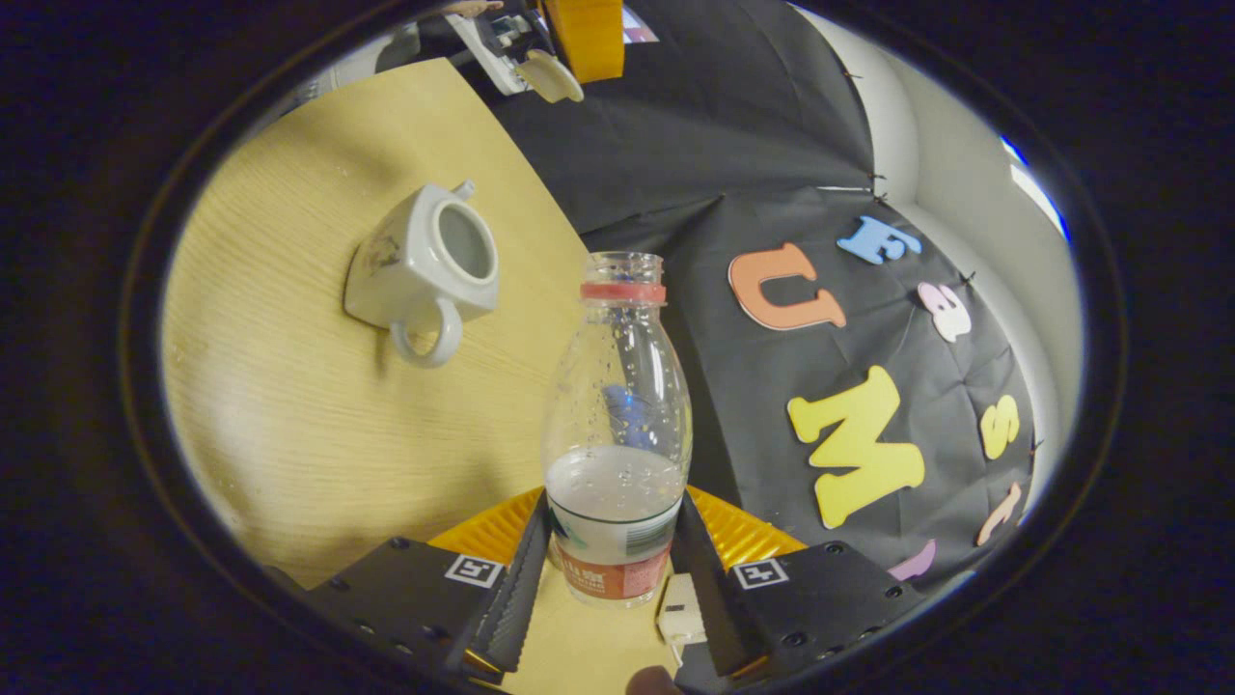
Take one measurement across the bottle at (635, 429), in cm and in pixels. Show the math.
Actual size ≈ 5.2 cm
Edge pixels: (543, 429), (690, 429)
Size in pixels = 690 - 543 = 147 px
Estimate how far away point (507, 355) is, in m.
0.274
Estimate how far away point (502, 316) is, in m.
0.285
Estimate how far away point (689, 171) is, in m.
0.727
